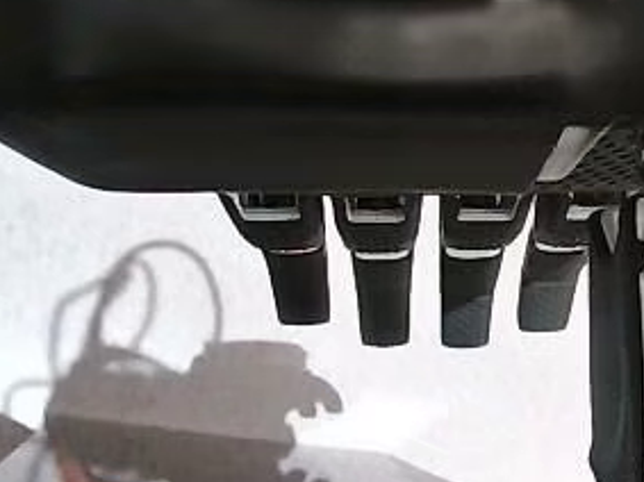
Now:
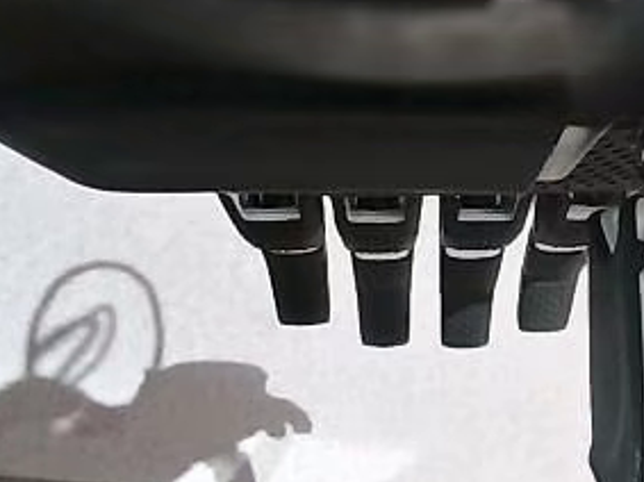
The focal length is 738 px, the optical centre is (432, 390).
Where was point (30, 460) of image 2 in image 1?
[88, 403]
